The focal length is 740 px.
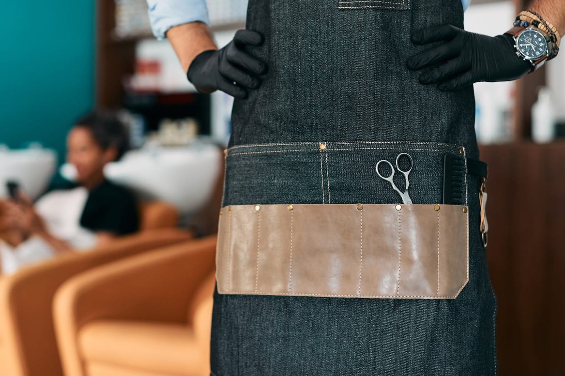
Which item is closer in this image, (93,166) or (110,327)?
(110,327)

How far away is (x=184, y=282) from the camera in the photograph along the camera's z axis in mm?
2404

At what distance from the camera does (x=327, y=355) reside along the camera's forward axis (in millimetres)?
955

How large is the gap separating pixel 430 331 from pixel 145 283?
1.51 m

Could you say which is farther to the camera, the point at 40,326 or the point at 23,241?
the point at 23,241

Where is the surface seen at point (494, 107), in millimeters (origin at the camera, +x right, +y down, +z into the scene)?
(866, -331, 3069)

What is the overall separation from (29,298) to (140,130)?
2.10m

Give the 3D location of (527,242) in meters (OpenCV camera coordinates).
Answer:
(0.95, 0.21, 2.90)

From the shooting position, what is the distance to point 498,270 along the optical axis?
297 cm

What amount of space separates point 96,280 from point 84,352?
0.68 feet

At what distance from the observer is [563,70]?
321 cm

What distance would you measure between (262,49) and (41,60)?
3.39m

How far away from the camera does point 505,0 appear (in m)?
3.09

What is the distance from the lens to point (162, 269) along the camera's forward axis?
2.33 meters

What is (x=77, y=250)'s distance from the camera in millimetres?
2560

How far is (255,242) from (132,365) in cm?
122

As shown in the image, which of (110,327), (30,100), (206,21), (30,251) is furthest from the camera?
(30,100)

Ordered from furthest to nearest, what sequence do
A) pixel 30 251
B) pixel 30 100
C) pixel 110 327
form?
pixel 30 100 > pixel 30 251 > pixel 110 327

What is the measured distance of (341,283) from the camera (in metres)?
0.94

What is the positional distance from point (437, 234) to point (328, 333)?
0.61ft

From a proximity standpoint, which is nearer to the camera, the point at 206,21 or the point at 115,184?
the point at 206,21

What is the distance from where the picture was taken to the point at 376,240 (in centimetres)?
93

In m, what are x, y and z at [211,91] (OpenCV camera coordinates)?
(-0.11, -0.14, 1.10)
